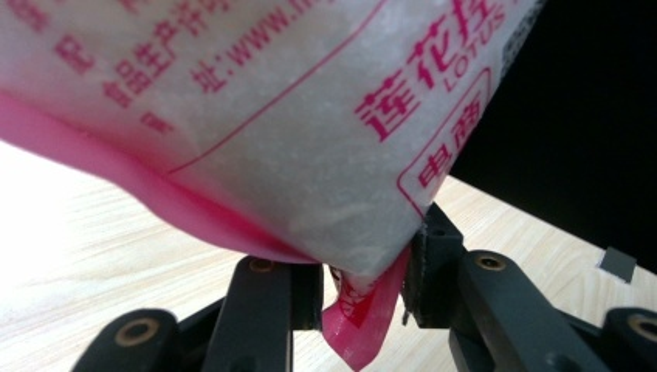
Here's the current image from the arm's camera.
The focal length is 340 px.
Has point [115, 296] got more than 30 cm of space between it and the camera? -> no
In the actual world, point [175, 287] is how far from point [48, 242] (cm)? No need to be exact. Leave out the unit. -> 8
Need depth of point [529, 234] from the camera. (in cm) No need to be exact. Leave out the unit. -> 29
